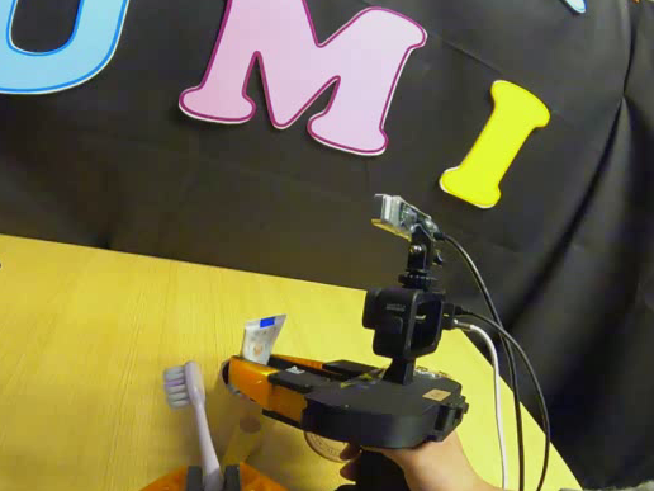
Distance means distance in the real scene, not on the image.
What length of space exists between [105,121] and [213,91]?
17.6 cm

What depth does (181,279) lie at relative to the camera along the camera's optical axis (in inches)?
26.90

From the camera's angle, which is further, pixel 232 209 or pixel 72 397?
pixel 232 209

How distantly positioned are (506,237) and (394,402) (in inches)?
31.29

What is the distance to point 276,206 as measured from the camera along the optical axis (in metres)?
0.72

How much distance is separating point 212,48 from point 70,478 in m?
0.65

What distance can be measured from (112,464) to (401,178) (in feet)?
2.25

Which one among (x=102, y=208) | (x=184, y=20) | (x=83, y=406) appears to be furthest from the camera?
(x=102, y=208)

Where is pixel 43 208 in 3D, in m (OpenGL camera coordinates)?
(-0.489, 0.090, -0.587)

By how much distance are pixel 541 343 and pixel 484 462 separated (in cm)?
63.0

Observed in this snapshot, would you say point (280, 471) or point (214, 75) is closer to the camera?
point (280, 471)

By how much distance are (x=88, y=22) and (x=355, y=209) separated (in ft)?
1.91

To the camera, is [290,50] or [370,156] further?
[370,156]

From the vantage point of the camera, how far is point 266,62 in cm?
57.0

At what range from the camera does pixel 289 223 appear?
0.75 meters

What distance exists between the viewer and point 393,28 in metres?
0.59

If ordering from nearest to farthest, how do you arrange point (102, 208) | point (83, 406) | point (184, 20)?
point (83, 406) → point (184, 20) → point (102, 208)

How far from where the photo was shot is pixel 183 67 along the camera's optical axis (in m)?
0.54

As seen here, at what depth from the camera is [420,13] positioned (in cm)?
58.7

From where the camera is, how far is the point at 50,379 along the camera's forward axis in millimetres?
358

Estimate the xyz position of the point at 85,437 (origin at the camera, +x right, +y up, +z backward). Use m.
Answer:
(-0.235, -0.220, -0.312)

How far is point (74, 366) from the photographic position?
396mm

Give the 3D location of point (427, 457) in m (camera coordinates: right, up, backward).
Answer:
(0.074, -0.147, -0.224)
